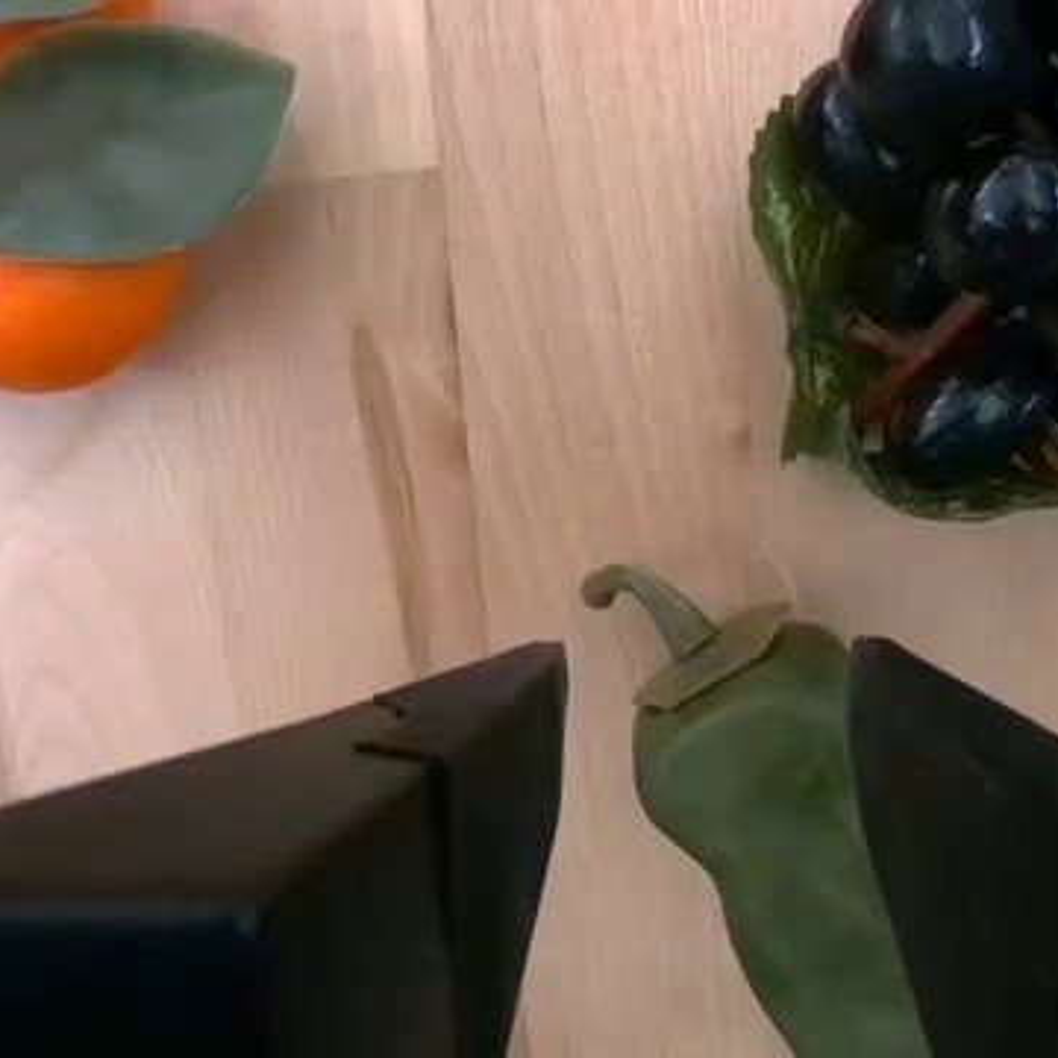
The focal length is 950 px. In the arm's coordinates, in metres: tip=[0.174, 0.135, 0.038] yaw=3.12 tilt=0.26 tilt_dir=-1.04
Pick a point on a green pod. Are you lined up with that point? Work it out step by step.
Green pod: pixel (742, 780)
Going straight down, the gripper lands at: (712, 617)
Offset right in the picture ≈ 0.005 m
Offset up in the picture ≈ -0.018 m
Picture right, in the arm's axes = (cos(yaw), sin(yaw)) = (cos(3.12), sin(3.12)) = (-1.000, 0.022)
Picture up, in the arm's axes = (-sin(yaw), cos(yaw)) = (-0.022, -1.000)
Move = offset right * picture right + offset up * picture up = 0.005 * (-1.000, 0.022) + (-0.018) * (-0.022, -1.000) = (-0.005, 0.018) m
New position = tip + move = (0.174, 0.135) + (-0.005, 0.018) = (0.169, 0.153) m
Length of the move = sqrt((-0.005)^2 + 0.018^2) = 0.019 m
Lined up (within 0.02 m)? 0.019 < 0.02, so yes
